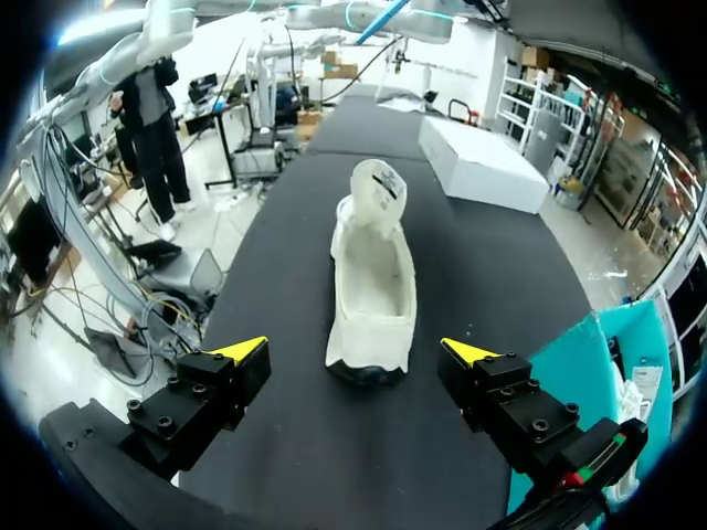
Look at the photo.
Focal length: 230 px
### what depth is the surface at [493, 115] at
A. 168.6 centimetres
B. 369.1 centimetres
B.

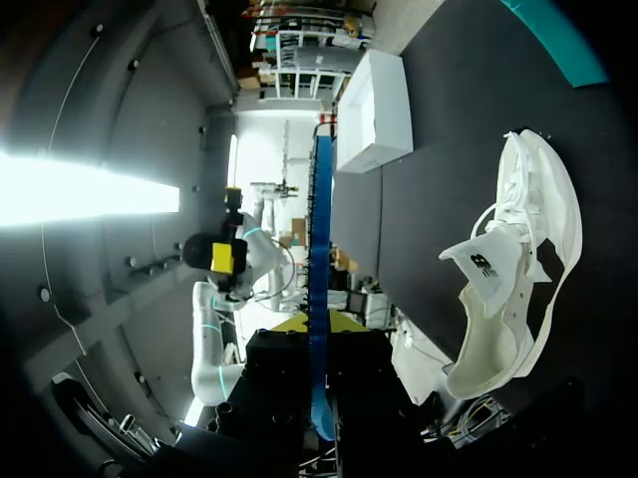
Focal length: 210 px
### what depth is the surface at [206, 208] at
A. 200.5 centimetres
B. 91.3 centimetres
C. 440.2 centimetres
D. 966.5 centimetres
C.

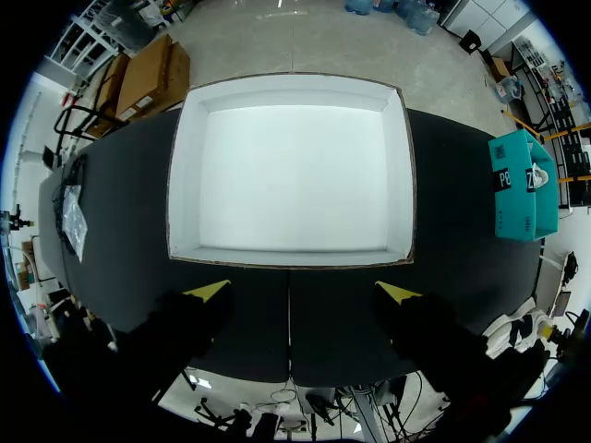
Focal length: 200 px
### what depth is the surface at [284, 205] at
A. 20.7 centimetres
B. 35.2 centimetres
B.

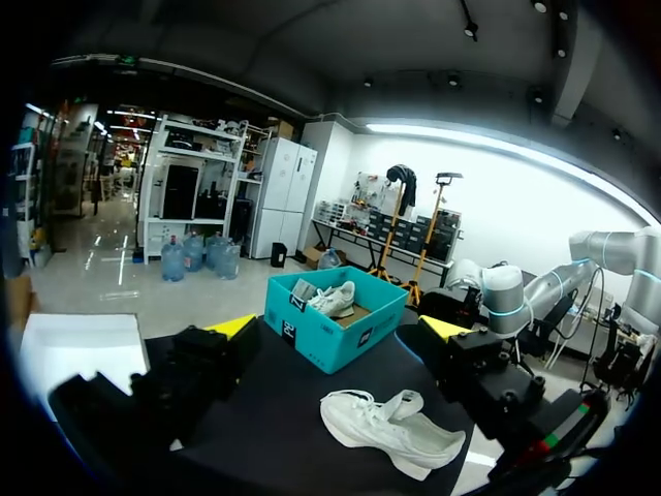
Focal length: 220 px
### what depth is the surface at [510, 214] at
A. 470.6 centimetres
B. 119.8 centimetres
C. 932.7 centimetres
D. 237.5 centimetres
D.

